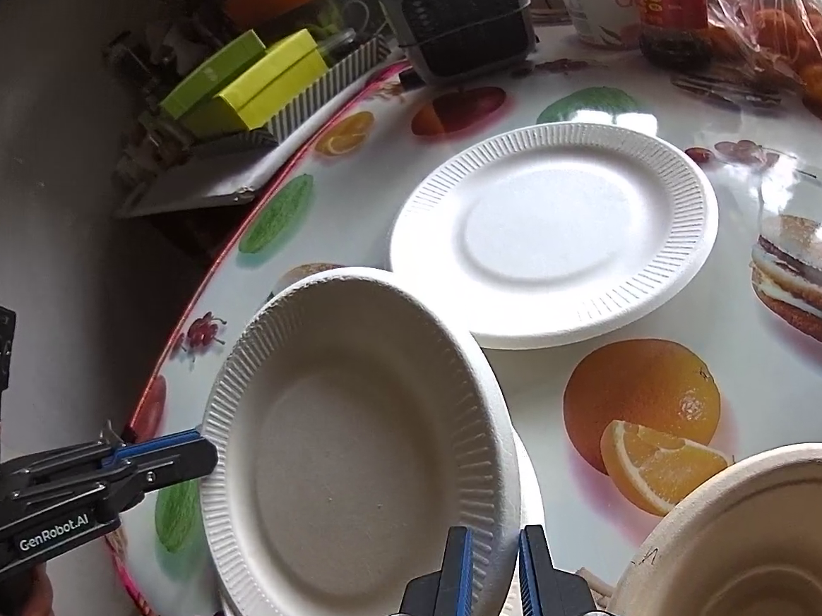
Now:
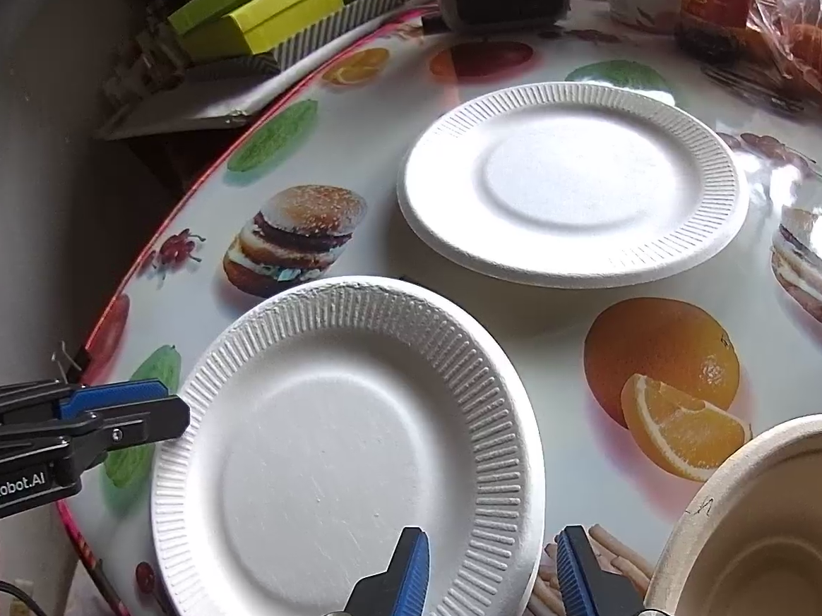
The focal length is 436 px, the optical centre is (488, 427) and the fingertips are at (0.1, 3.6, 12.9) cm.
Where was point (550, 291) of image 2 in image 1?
[529, 352]
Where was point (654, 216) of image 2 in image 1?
[624, 256]
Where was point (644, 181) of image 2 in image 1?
[614, 219]
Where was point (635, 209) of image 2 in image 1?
[607, 252]
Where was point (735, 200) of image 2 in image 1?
[704, 224]
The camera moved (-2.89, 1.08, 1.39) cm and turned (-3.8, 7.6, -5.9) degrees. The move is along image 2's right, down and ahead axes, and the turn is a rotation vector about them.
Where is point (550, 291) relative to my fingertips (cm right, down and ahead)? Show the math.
In image 1: (529, 352)
Lens distortion: small
With the camera's turn undone = (529, 352) rotated by (3.8, -7.6, 5.9) degrees = (480, 324)
Parallax in x = 480 - 550 = -70 px
Pixels from centre = 480 - 488 = -8 px
Depth = (focal length × move right - pixels from centre × move ahead) / parallax = (436 × (-2.89) - (-8) × 1.39) / (-70) = (-1260.04 - (-11.12)) / (-70) = -1248.92 / (-70) = 17.8 cm
Right of the camera ≈ 2.6 cm
Down from the camera ≈ -5.9 cm
From the fingertips = (right, down, depth) - fingertips = (2.6, -5.9, 17.8) - (0.1, 3.6, 12.9) = (2.5, -9.5, 4.9) cm
Would the fingertips close on that exact spot? no
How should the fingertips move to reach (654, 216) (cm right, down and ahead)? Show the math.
In image 1: (624, 256)
Lens distortion: too large to triangulate
Estimated depth ≈ 17.5 cm
Right of the camera ≈ 7.7 cm
Down from the camera ≈ -9.8 cm
From the fingertips = (right, down, depth) - fingertips = (7.7, -9.8, 17.5) - (0.1, 3.6, 12.9) = (7.6, -13.4, 4.6) cm
Would the fingertips close on that exact spot? no
